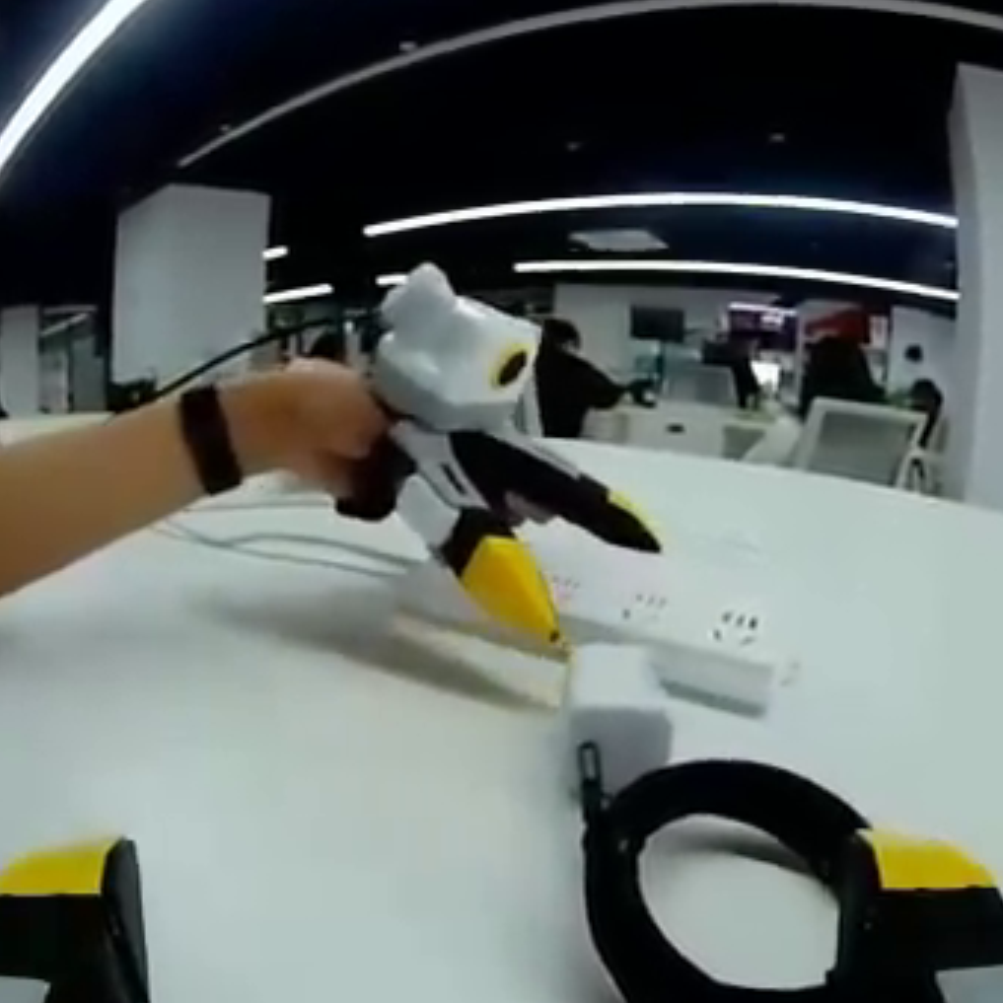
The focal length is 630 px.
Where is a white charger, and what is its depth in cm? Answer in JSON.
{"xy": [616, 711], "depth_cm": 18.9}
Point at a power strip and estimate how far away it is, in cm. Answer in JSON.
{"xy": [708, 640], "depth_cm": 26.9}
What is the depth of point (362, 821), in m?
0.201
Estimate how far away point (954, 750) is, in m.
0.228
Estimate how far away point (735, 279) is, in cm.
486.5
